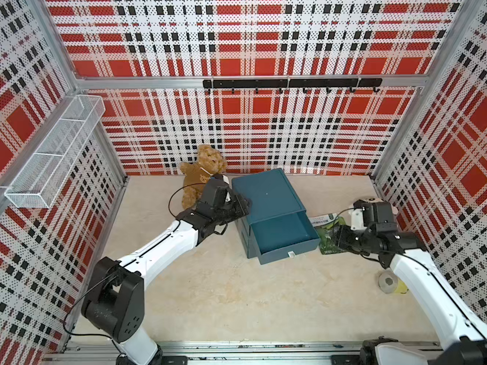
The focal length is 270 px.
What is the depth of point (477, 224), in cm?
75.9
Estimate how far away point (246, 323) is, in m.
0.831
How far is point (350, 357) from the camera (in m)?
0.763
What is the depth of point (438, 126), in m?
0.903
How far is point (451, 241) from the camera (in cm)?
85.3
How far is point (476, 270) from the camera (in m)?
0.765
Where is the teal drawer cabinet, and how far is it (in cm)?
(277, 222), 81.1 cm
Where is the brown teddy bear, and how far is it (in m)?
(210, 161), 1.117 m
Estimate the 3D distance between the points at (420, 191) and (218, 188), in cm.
79.9
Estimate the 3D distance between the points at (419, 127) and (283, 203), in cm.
61.7
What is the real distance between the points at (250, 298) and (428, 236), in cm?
66.6
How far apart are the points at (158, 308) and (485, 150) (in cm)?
105.7
